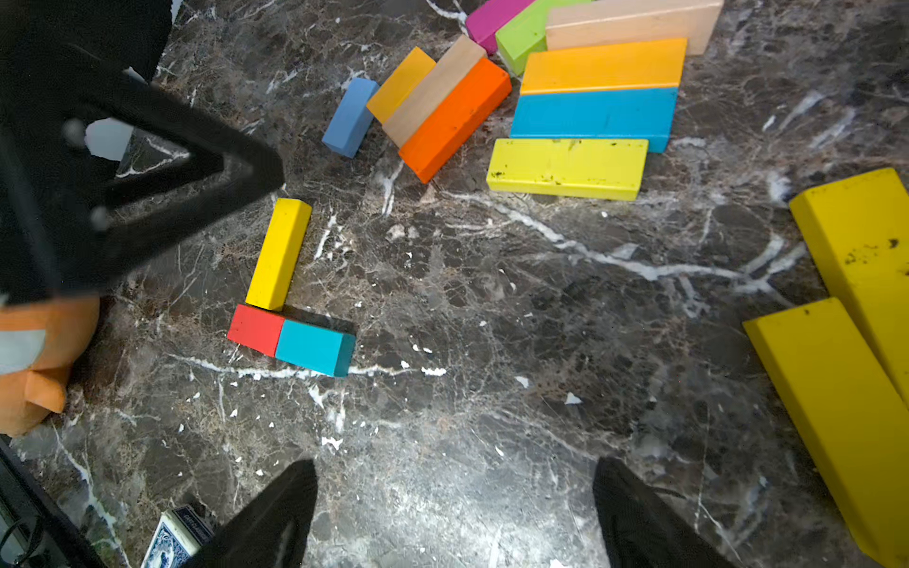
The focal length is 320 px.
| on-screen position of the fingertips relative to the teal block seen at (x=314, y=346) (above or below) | below |
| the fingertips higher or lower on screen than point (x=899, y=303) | lower |
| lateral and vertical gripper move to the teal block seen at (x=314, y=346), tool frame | 10 cm to the left and 5 cm down |
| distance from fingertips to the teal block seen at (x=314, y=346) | 17 cm |
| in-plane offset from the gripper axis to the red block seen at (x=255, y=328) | 16 cm to the left and 5 cm down |
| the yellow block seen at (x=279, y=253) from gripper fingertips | 24 cm |
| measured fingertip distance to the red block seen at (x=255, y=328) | 23 cm |
